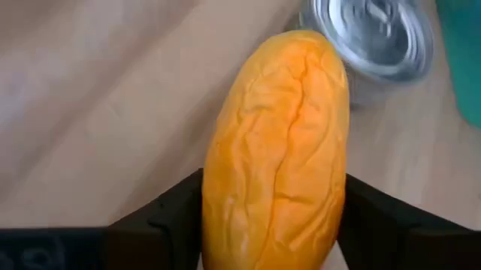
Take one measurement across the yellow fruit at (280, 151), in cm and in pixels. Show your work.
Physical span ~ 4.4 cm
Opposite edges: (210, 147), (344, 155)
Span in pixels = sqrt((344 - 210)**2 + (155 - 147)**2) = 134 px
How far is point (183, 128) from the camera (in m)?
0.122
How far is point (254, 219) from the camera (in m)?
0.067
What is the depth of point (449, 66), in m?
0.204
